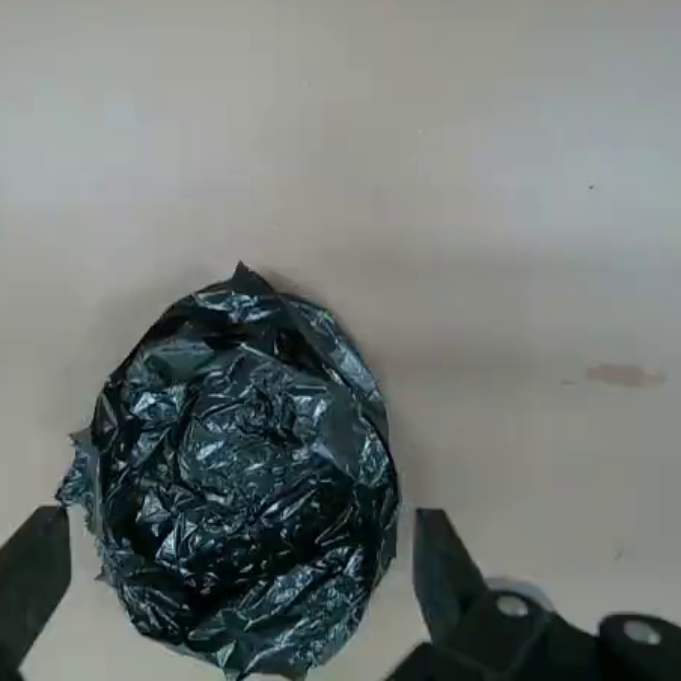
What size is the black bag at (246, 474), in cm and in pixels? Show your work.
True size ≈ 35.9 cm
Opposite edges: (157, 638), (332, 318)
Size in pixels = √((332 - 157)² + (638 - 318)²) = 365 px
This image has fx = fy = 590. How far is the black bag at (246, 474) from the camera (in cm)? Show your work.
Distance from the camera = focal length · true size / size in pixels = 590 · 35.9 / 365 = 58.0 cm
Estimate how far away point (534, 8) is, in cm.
52.2
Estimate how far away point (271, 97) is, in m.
0.535
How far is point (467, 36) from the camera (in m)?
0.526
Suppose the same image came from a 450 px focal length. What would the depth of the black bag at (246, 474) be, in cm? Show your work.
Distance from the camera = focal length · true size / size in pixels = 450 · 35.9 / 365 = 44.3 cm
